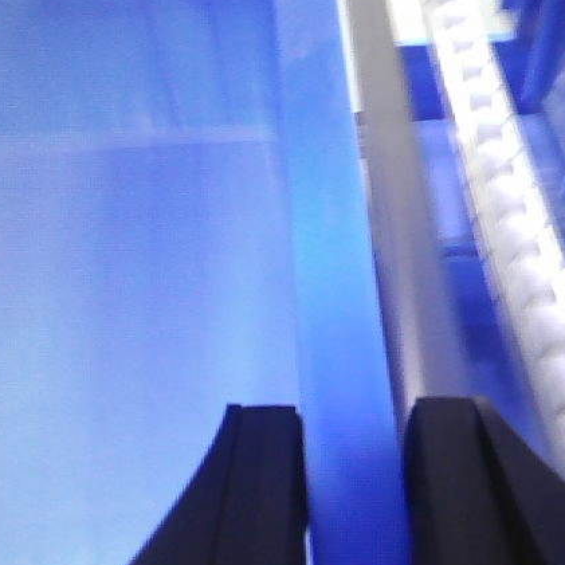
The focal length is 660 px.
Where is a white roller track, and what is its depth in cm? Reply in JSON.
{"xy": [528, 267], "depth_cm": 39.7}
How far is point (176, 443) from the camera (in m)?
0.263
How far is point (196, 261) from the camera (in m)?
0.301
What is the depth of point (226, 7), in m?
0.276
